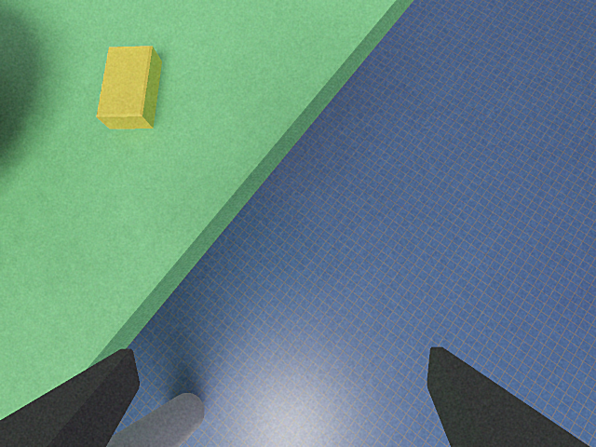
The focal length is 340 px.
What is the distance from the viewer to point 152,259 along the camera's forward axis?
19.0 centimetres

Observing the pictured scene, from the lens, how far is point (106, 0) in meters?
0.24

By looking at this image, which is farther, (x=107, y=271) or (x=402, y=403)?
(x=402, y=403)

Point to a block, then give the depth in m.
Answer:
(129, 88), 0.200 m

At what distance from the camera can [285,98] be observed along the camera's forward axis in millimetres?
211

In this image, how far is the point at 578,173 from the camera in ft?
3.04

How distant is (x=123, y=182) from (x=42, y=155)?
0.06m

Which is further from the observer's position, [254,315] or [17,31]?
[254,315]

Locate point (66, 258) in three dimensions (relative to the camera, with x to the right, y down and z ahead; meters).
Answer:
(-0.130, 0.020, 0.193)

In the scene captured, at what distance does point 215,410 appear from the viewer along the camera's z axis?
0.83m

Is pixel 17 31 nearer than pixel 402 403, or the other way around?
pixel 17 31

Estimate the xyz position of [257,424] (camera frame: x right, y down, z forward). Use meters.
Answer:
(-0.096, 0.478, 0.815)

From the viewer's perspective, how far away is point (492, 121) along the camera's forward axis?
3.202ft

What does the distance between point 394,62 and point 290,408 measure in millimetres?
1006

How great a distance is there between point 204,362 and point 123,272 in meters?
0.75

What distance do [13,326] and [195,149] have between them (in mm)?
137

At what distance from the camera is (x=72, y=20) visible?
235mm

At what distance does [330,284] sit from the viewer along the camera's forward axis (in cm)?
88.7
